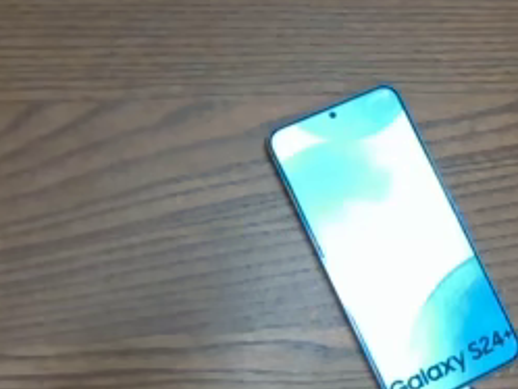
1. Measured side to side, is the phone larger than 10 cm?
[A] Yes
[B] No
[B] No
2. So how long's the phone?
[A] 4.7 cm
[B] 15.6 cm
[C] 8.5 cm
[B] 15.6 cm
